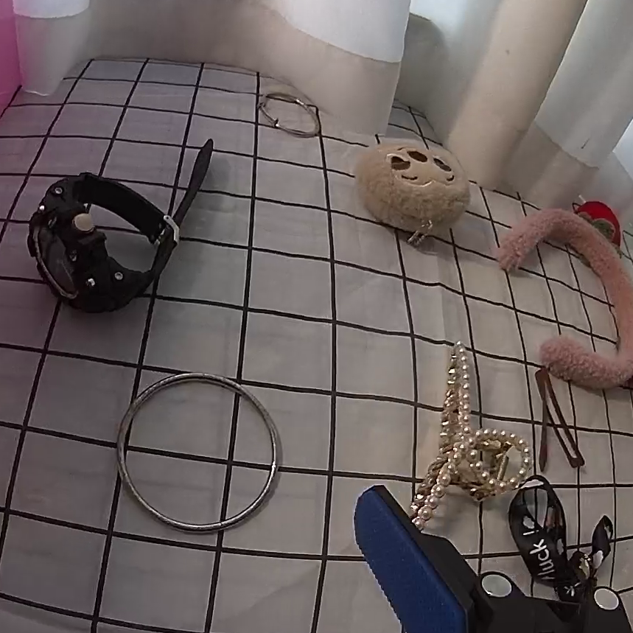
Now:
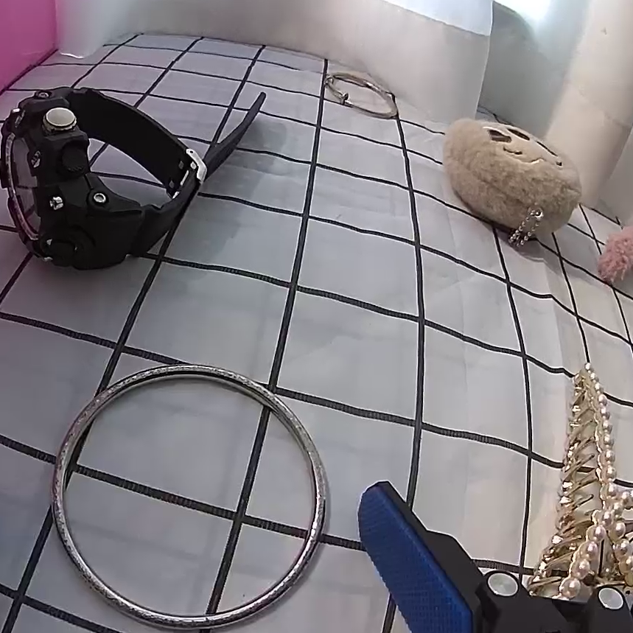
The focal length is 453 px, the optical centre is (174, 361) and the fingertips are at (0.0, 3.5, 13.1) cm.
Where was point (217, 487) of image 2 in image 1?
[214, 446]
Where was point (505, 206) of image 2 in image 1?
[403, 220]
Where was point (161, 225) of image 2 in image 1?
[153, 277]
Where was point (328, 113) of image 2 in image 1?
[262, 139]
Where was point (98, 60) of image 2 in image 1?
[63, 98]
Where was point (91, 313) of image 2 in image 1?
[115, 344]
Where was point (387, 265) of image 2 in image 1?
[310, 281]
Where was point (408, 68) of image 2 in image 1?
[329, 90]
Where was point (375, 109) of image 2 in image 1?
[301, 128]
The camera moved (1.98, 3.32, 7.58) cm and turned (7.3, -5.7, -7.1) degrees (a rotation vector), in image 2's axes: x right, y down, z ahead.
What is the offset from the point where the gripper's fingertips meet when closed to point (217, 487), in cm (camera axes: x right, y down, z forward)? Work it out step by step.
Match in image 1: (214, 446)
Lens distortion: small
Corrected for the turn = (214, 446) rotated by (-7.3, 5.7, 7.1) degrees = (247, 516)
Parallax in x = 247 - 217 = 30 px
Pixels from centre = 247 - 174 = 73 px
Depth = (focal length × move right - pixels from centre × move ahead) / parallax = (453 × 1.98 - 73 × 7.58) / 30 = (896.94 - 553.34) / 30 = 343.6 / 30 = 11.5 cm
Right of the camera = (x - centre x) × depth / focal length = (217 - 174) × 11.5 / 453 = 1.1 cm
Down from the camera = (y - centre y) × depth / focal length = (487 - 361) × 11.5 / 453 = 3.2 cm
From the fingertips = (right, down, depth) - fingertips = (1.1, 3.2, 11.5) - (0.0, 3.5, 13.1) = (1.1, -0.3, -1.6) cm
Is that point where the fingertips would close? yes
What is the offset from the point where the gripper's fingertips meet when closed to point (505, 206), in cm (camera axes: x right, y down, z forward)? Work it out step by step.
Match in image 1: (403, 220)
Lens distortion: too large to triangulate
Depth by eye ≈ 15.3 cm
Right of the camera ≈ 14.7 cm
Down from the camera ≈ -6.9 cm
From the fingertips = (right, down, depth) - fingertips = (14.7, -6.9, 15.3) - (0.0, 3.5, 13.1) = (14.7, -10.4, 2.2) cm
Is that point where the fingertips would close? no
